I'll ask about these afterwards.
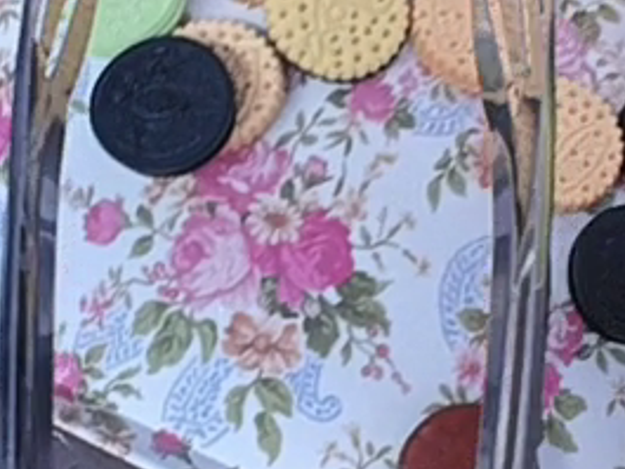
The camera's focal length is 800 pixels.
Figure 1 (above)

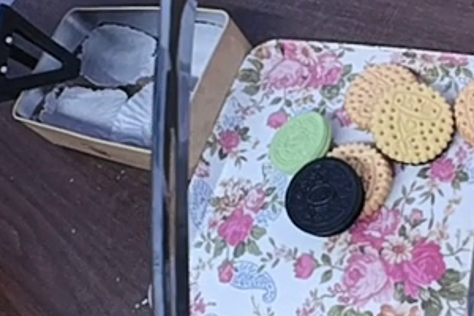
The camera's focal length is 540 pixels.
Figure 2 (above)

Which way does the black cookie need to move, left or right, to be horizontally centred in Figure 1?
right
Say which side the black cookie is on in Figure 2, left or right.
right
